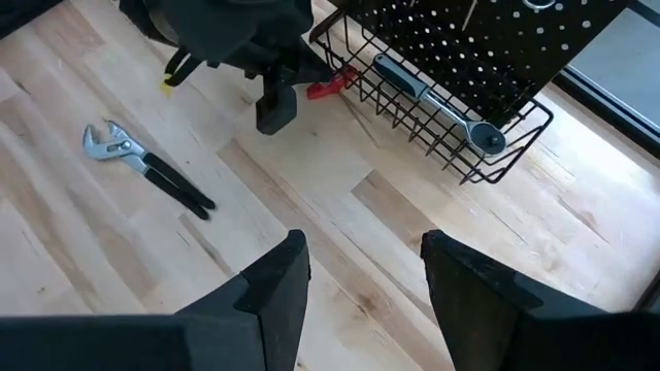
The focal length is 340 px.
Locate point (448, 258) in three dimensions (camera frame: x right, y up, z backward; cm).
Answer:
(2.8, -1.8, -8.4)

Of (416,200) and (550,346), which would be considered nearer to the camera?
(550,346)

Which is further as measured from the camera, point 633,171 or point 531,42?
point 633,171

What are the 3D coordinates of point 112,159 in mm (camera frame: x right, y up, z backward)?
(-290, 36, -431)

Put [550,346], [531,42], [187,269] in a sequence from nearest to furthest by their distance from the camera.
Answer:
[550,346], [531,42], [187,269]

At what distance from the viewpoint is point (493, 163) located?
421mm

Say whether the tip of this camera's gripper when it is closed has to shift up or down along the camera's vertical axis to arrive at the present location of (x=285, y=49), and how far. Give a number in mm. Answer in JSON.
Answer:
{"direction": "up", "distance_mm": 161}

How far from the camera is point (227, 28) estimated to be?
24.2 cm

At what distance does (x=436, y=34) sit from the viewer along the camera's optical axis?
38.5 cm

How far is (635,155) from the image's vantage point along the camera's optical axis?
0.43 metres

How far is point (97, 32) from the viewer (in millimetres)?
492

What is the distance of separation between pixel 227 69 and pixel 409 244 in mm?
346

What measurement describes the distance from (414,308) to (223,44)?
12.82 inches

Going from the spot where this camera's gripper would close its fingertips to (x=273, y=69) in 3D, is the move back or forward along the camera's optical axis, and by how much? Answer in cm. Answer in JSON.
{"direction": "forward", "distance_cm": 23.9}

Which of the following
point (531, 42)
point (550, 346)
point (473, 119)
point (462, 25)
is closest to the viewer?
point (550, 346)

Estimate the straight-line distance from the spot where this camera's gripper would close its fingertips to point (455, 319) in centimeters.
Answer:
3.6

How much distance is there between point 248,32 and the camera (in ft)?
0.83

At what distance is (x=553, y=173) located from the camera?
426mm

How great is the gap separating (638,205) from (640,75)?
159.2 centimetres

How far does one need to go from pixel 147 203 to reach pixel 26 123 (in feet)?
0.71

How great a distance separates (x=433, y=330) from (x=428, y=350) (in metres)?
0.02

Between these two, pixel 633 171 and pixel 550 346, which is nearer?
pixel 550 346

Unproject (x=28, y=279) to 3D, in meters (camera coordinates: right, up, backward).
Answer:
(-0.358, -0.108, -0.385)

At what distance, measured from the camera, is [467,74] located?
0.40 metres

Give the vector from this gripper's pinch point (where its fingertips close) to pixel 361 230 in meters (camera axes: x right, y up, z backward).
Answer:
(0.020, -0.034, -0.295)

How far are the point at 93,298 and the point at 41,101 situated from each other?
11.33 inches

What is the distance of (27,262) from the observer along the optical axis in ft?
1.28
